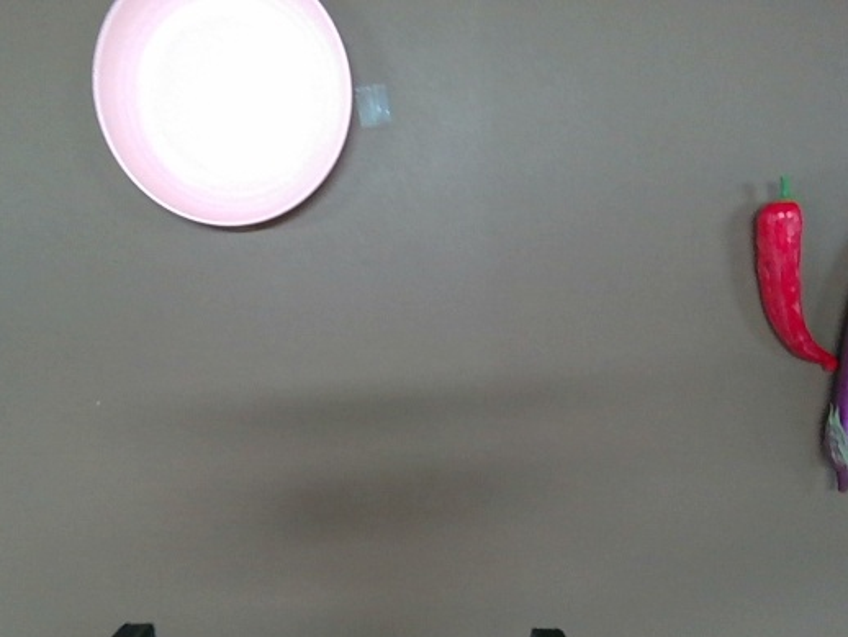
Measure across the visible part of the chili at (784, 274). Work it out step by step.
Physical size ≈ 14.0 cm
Edge pixels: (768, 202), (805, 360)
Apparent size = √((805 − 768)² + (360 − 202)²) = 162 px
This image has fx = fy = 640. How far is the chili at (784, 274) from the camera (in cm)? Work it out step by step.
Distance from the camera = focal length × physical size ÷ apparent size = 640 × 14.0 ÷ 162 = 55.3 cm
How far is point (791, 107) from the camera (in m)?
0.505
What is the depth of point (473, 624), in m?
0.606
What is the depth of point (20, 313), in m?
0.542
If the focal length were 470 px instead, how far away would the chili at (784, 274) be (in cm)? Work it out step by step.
Distance from the camera = focal length × physical size ÷ apparent size = 470 × 14.0 ÷ 162 = 40.6 cm
